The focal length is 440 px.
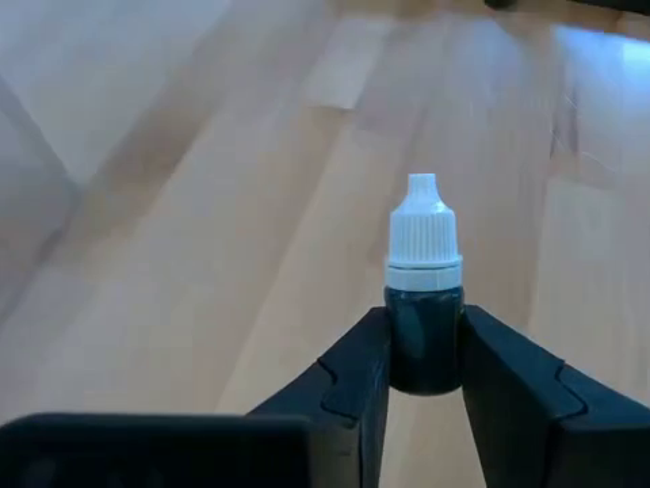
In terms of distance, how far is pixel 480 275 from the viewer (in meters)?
0.240

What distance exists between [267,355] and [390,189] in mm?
125

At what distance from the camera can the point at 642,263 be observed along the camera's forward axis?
236mm

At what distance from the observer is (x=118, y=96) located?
33.6 centimetres

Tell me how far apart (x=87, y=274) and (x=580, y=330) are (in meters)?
0.275

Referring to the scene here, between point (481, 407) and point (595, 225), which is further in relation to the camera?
point (595, 225)

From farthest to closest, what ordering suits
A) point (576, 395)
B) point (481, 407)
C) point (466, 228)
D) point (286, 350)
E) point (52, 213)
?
point (52, 213) > point (466, 228) > point (286, 350) > point (481, 407) > point (576, 395)

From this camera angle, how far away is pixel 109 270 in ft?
0.863

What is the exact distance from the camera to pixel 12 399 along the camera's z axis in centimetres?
23.3

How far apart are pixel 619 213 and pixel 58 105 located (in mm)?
390

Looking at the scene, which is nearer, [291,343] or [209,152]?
[291,343]

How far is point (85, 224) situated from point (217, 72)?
0.147m

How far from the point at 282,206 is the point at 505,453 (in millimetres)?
221

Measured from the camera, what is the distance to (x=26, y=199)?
0.964 feet

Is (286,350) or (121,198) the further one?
(121,198)

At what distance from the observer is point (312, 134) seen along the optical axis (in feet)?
0.996

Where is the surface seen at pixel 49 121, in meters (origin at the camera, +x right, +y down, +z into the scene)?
(-0.192, -0.086, 0.327)

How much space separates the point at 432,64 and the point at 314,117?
0.105m

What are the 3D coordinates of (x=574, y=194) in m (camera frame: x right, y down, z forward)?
(0.159, -0.032, 0.263)

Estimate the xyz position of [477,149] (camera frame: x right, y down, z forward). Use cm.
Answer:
(10.3, -6.3, 28.7)

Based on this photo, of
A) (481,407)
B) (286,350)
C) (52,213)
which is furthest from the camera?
(52,213)

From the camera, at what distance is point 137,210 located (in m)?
0.282

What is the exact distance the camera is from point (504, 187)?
270 mm
